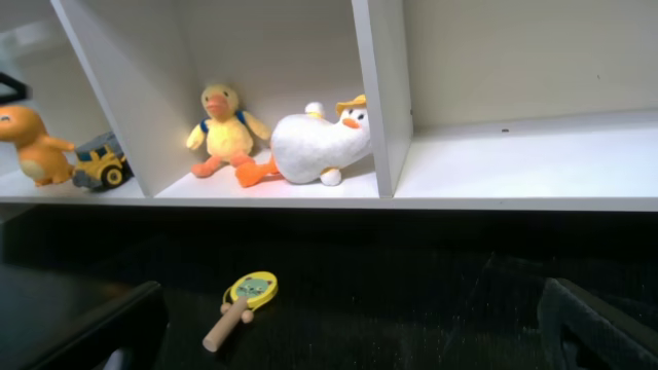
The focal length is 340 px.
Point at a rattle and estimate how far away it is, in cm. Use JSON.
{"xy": [254, 289], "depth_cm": 34.9}
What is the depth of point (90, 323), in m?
0.070
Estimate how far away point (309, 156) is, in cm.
35.4
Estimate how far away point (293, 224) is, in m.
0.474
